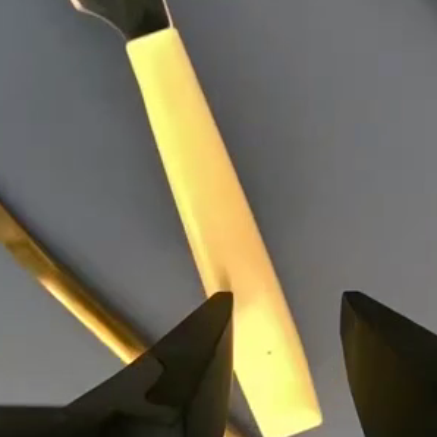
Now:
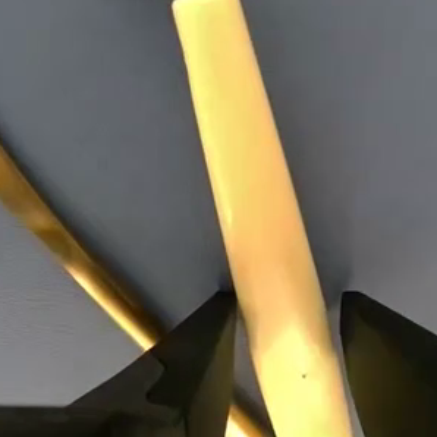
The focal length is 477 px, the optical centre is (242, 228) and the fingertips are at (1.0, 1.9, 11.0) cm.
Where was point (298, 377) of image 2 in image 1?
[264, 354]
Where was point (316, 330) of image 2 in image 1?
[277, 313]
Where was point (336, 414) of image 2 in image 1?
[303, 386]
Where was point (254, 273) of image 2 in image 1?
[220, 269]
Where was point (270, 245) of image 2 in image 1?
[231, 242]
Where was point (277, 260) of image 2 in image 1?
[239, 254]
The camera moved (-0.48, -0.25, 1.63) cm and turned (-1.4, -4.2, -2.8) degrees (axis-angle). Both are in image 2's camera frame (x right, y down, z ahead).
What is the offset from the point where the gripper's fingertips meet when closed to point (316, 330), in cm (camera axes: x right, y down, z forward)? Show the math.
Match in image 1: (277, 313)
Lens distortion: small
With the camera's turn undone = (277, 313) rotated by (1.4, 4.2, 2.8) degrees = (308, 304)
Disparity in y = 304 - 330 = -26 px
Pixels from centre = 304 - 228 = 76 px
Depth = (focal length * move down - pixels from centre * move ahead) / disparity = (477 * (-0.25) - 76 * 1.63) / (-26) = (-119.25 - 123.88) / (-26) = -243.13 / (-26) = 9.4 cm
Right of the camera = (x - centre x) * depth / focal length = (316 - 242) * 9.4 / 477 = 1.5 cm
Down from the camera = (y - centre y) * depth / focal length = (330 - 228) * 9.4 / 477 = 2.0 cm
From the fingertips = (right, down, depth) - fingertips = (1.5, 2.0, 9.4) - (1.0, 1.9, 11.0) = (0.5, 0.1, -1.6) cm
Is that point where the fingertips would close? yes
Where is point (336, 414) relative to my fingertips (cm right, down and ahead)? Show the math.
Match in image 1: (303, 386)
Lens distortion: small
With the camera's turn undone = (303, 386) rotated by (1.4, 4.2, 2.8) degrees = (331, 379)
Disparity in y = 379 - 414 = -35 px
Pixels from centre = 379 - 228 = 151 px
Depth = (focal length * move down - pixels from centre * move ahead) / disparity = (477 * (-0.25) - 151 * 1.63) / (-35) = (-119.25 - 246.13) / (-35) = -365.38 / (-35) = 10.4 cm
Right of the camera = (x - centre x) * depth / focal length = (336 - 242) * 10.4 / 477 = 2.0 cm
Down from the camera = (y - centre y) * depth / focal length = (414 - 228) * 10.4 / 477 = 4.1 cm
From the fingertips = (right, down, depth) - fingertips = (2.0, 4.1, 10.4) - (1.0, 1.9, 11.0) = (1.0, 2.2, -0.6) cm
Is that point where the fingertips would close? no
